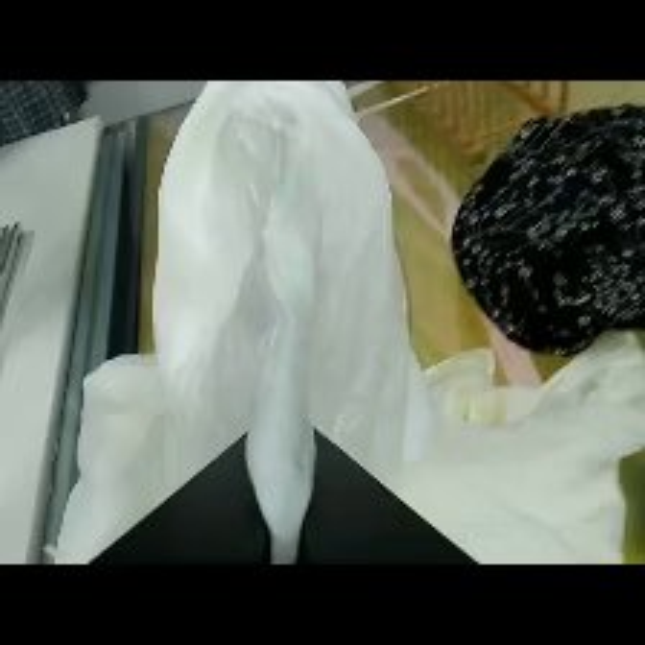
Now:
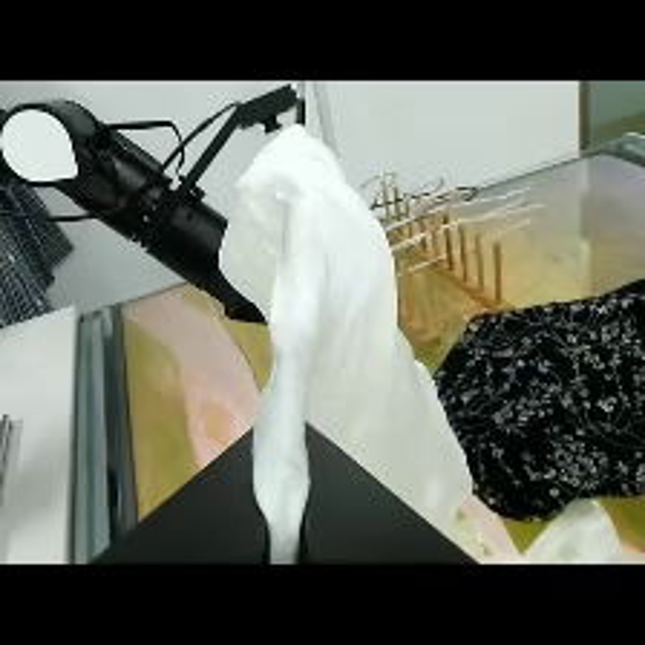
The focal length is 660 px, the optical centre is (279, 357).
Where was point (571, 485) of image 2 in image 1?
[605, 313]
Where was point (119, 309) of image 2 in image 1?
[146, 120]
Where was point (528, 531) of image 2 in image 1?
[548, 363]
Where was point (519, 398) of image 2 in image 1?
[562, 211]
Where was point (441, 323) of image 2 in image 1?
[490, 137]
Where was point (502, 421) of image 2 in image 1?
[536, 236]
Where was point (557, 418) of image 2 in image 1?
[602, 235]
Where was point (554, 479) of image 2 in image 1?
[586, 305]
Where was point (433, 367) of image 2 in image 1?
[471, 181]
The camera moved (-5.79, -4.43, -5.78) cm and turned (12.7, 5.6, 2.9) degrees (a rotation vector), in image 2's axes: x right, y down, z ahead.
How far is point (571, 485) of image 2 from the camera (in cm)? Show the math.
In image 1: (605, 313)
Lens distortion: small
Without the rotation = (605, 313) rotated by (-12.7, -5.6, -2.9) degrees = (531, 445)
Parallax in x = 531 - 571 = -40 px
Pixels from centre = 531 - 279 = 252 px
Depth = (focal length * move right - pixels from centre * move ahead) / parallax = (660 * (-5.79) - 252 * (-5.78)) / (-40) = (-3821.4 - (-1456.56)) / (-40) = -2364.84 / (-40) = 59.1 cm
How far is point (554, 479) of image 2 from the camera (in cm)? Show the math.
In image 1: (586, 305)
Lens distortion: small
Without the rotation = (586, 305) rotated by (-12.7, -5.6, -2.9) degrees = (513, 438)
Parallax in x = 513 - 554 = -41 px
Pixels from centre = 513 - 279 = 234 px
Depth = (focal length * move right - pixels from centre * move ahead) / parallax = (660 * (-5.79) - 234 * (-5.78)) / (-41) = (-3821.4 - (-1352.52)) / (-41) = -2468.88 / (-41) = 60.2 cm
